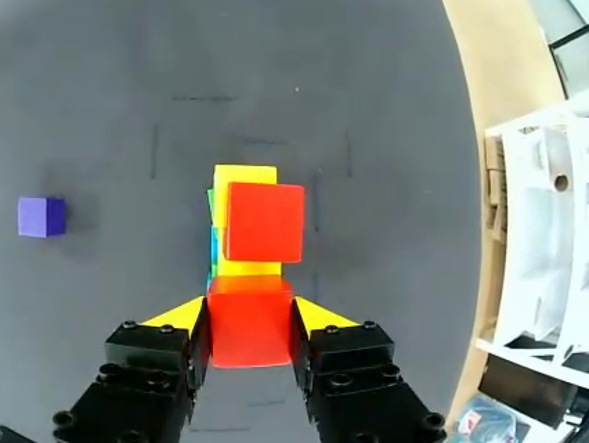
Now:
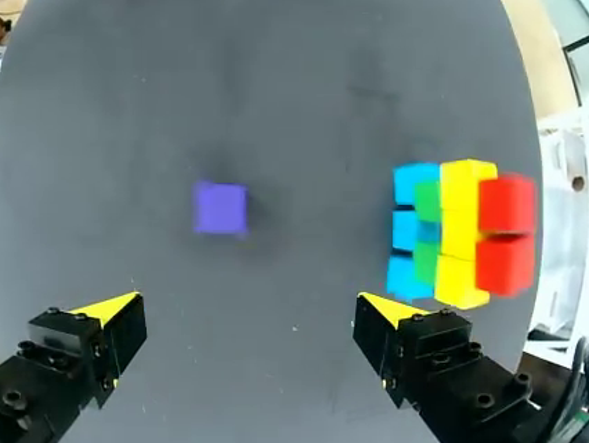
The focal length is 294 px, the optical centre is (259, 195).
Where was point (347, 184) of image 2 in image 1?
[155, 196]
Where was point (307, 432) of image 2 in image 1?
hidden
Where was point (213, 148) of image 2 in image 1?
[48, 168]
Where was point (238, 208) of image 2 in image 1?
[42, 218]
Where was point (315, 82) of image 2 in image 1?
[134, 97]
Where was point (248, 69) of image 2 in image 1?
[79, 95]
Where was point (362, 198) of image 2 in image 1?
[172, 210]
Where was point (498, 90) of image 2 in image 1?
[399, 75]
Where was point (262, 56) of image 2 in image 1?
[92, 80]
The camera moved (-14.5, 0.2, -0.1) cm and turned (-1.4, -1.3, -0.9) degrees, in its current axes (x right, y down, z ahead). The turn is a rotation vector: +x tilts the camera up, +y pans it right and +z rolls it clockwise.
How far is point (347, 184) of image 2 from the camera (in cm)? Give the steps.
Match in image 1: (155, 196)
Lens distortion: small
With the camera's turn undone = (155, 196) rotated by (1.4, 1.3, 0.9) degrees = (162, 187)
Parallax in x = 162 - 347 = -185 px
Pixels from centre = 162 - 259 = -97 px
Depth = (focal length * move right - pixels from centre * move ahead) / parallax = (294 * (-14.5) - (-97) * (-0.1)) / (-185) = (-4263 - 9.7) / (-185) = -4272.7 / (-185) = 23.1 cm
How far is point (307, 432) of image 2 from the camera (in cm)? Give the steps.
Match in image 1: hidden, so can't triangulate
Depth by eye ≈ 20.5 cm
